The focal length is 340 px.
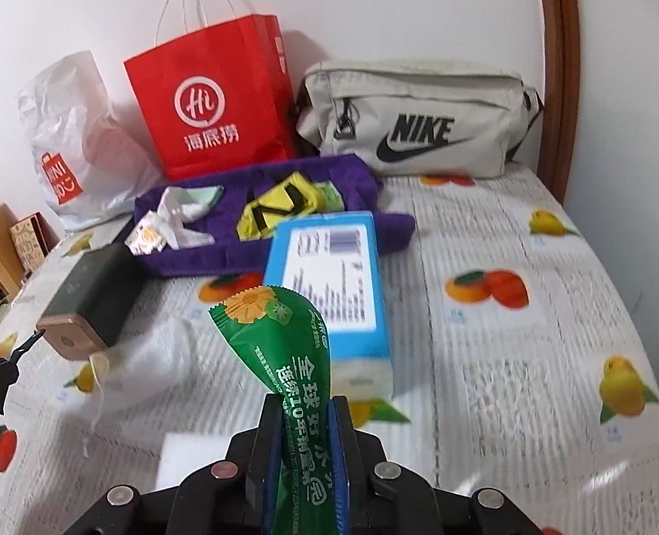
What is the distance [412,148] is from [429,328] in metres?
0.292

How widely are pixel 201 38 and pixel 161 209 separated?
0.268m

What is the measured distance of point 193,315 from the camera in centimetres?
31.4

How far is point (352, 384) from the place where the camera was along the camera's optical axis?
0.685ft

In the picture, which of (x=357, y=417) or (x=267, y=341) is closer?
(x=267, y=341)

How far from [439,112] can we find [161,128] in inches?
17.01

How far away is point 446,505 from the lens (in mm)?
61

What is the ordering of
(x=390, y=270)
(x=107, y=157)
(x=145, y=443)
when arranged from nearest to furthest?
(x=145, y=443) → (x=390, y=270) → (x=107, y=157)

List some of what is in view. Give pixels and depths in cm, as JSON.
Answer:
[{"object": "green snack packet", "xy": [294, 363], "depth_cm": 11.2}]

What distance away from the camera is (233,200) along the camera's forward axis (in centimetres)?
48.7

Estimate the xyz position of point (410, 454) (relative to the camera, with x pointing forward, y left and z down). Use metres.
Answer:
(0.189, -0.054, 0.117)

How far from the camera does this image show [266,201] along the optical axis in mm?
402

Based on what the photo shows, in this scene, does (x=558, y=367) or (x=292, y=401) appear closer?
(x=292, y=401)

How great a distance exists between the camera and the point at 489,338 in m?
0.252

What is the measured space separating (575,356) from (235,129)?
0.519 m

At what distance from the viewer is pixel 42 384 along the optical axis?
259 millimetres

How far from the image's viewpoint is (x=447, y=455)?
184 millimetres

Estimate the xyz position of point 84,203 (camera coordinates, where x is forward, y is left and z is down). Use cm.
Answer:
(48.3, 42.9, -13.2)
